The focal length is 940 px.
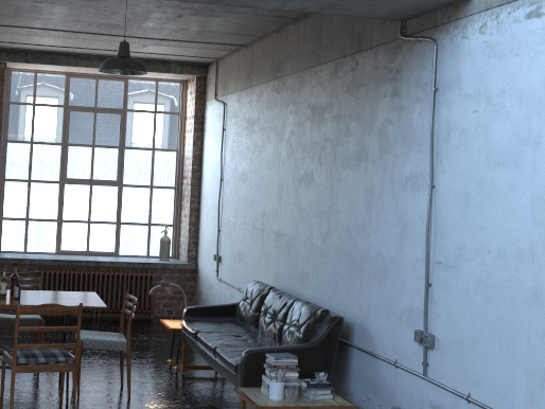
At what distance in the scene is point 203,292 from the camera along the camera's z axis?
13.9 metres

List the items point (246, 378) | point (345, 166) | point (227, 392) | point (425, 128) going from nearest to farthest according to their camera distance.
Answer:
1. point (425, 128)
2. point (246, 378)
3. point (345, 166)
4. point (227, 392)

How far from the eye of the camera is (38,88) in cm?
1440

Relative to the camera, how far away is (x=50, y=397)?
8799 millimetres

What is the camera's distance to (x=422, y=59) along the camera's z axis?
23.3 feet

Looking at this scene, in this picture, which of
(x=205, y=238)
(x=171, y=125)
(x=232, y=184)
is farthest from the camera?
(x=171, y=125)

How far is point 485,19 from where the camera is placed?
6.24 meters

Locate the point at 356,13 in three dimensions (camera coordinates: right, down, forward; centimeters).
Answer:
(64, -145, 714)

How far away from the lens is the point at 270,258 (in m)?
10.7

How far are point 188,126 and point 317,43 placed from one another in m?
5.65

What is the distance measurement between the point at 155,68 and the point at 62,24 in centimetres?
309

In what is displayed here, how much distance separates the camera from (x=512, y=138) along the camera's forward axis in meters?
5.89

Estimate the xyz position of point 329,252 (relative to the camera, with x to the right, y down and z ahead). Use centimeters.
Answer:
(52, 44, 890)

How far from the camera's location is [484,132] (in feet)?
20.4

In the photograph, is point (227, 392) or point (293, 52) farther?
point (293, 52)

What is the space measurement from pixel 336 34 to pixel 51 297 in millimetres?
3729

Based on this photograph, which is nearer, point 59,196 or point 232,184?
point 232,184

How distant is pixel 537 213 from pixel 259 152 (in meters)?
5.97

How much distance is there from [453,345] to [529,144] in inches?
62.2

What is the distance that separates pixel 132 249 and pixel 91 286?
4.34 feet

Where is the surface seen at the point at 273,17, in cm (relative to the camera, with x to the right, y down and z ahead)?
(1, -202, 1008)

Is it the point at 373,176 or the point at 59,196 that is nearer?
the point at 373,176

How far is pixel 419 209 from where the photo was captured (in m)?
7.10
